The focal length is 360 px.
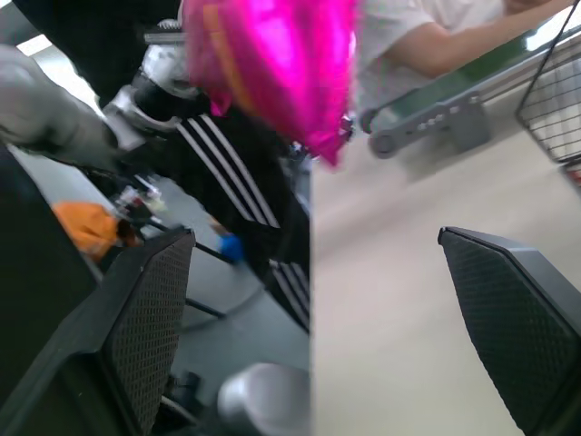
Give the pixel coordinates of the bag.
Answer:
(273,64)

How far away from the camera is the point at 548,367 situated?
0.203ft

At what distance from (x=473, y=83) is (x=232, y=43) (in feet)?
1.126

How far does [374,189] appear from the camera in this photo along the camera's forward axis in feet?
1.553

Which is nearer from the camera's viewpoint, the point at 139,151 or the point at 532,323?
the point at 532,323

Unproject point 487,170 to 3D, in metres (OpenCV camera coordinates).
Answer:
(0.215, -0.052, 0.381)

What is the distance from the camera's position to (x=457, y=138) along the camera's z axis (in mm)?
433

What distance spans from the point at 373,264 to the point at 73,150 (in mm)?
319

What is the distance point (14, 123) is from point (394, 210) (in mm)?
379

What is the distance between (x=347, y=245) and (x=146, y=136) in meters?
0.252

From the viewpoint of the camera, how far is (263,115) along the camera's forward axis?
0.590ft

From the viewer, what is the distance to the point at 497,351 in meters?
0.076

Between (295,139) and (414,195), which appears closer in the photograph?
(295,139)

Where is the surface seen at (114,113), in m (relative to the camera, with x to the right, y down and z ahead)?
(-0.176, -0.108, 0.361)

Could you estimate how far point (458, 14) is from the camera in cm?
68.5

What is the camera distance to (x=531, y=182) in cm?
33.5

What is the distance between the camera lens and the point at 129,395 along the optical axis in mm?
62

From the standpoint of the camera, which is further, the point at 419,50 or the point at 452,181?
the point at 419,50
